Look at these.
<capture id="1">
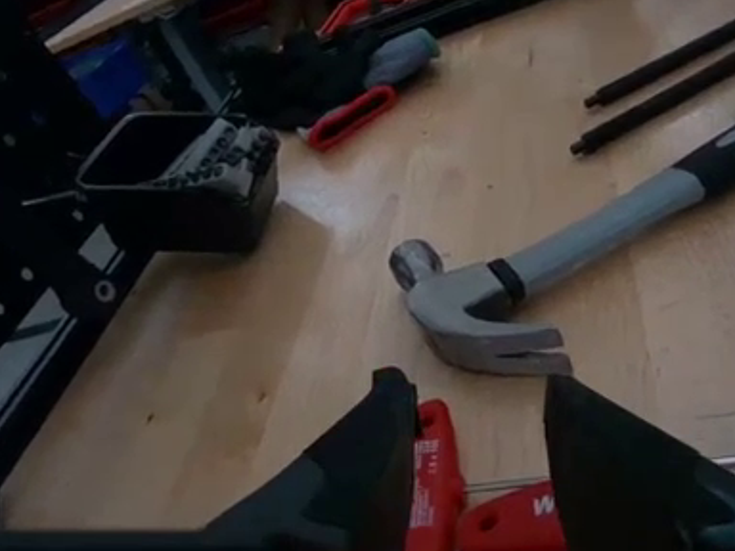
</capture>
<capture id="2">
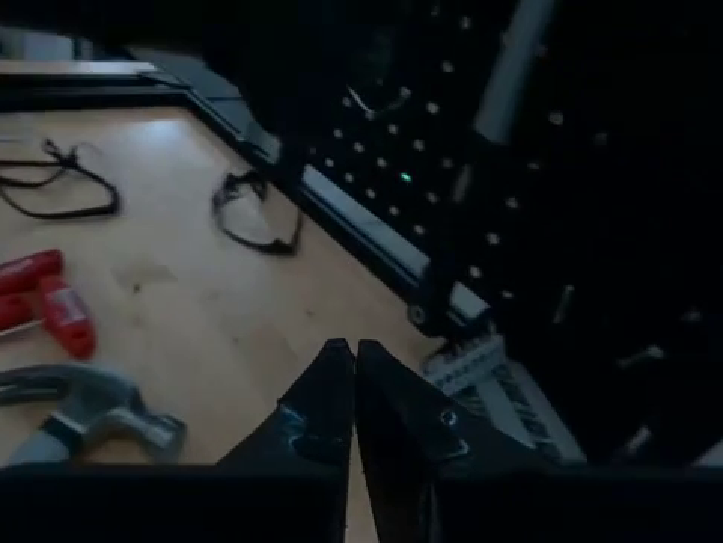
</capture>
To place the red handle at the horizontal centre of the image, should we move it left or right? right
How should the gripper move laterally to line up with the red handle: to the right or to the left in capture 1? right
